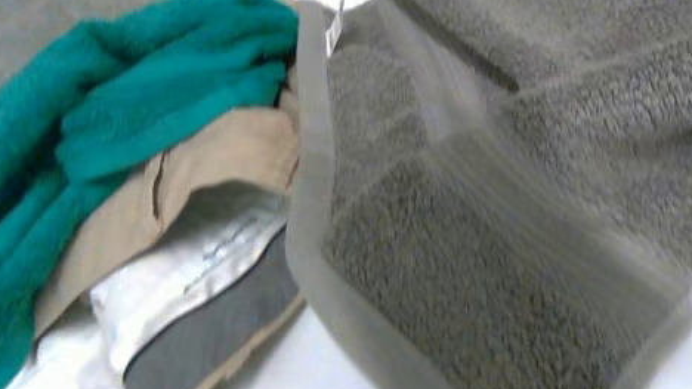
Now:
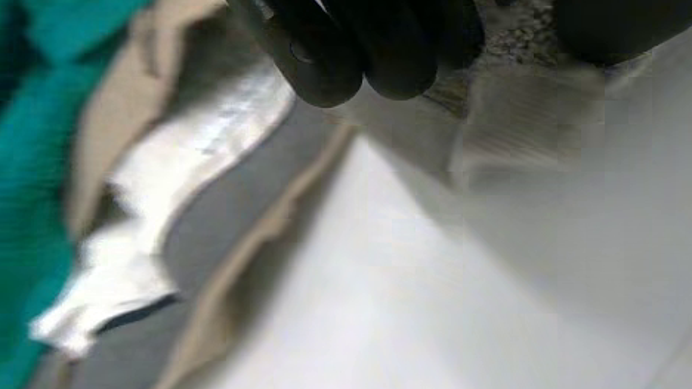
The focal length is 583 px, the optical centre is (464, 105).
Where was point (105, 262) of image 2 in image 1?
[58, 363]
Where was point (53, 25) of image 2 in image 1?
[82, 152]
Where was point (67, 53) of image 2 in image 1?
[85, 176]
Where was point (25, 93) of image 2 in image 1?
[37, 199]
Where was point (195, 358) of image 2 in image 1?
out of view
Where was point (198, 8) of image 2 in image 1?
[210, 175]
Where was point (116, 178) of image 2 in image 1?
[98, 292]
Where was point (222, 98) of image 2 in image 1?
[207, 242]
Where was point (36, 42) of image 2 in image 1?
[62, 160]
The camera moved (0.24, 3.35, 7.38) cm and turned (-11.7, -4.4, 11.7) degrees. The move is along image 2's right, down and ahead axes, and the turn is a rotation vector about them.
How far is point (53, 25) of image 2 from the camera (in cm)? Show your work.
Same point in image 1: (82, 152)
Lens distortion: small
Corrected for the turn = (82, 152) rotated by (11.7, 4.4, -11.7) degrees = (150, 102)
Disparity in x = 150 - 53 = 97 px
Pixels from centre = 150 - 464 = -314 px
Depth = (focal length · move right - pixels from centre · move ahead) / disparity = (583 · 0.24 - (-314) · 7.38) / 97 = (139.92 - (-2317.32)) / 97 = 2457.24 / 97 = 25.3 cm
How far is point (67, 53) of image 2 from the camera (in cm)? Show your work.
Same point in image 1: (85, 176)
Lens distortion: small
Corrected for the turn = (85, 176) rotated by (11.7, 4.4, -11.7) degrees = (160, 123)
Disparity in x = 160 - 67 = 93 px
Pixels from centre = 160 - 464 = -304 px
Depth = (focal length · move right - pixels from centre · move ahead) / disparity = (583 · 0.24 - (-304) · 7.38) / 93 = (139.92 - (-2243.52)) / 93 = 2383.44 / 93 = 25.6 cm
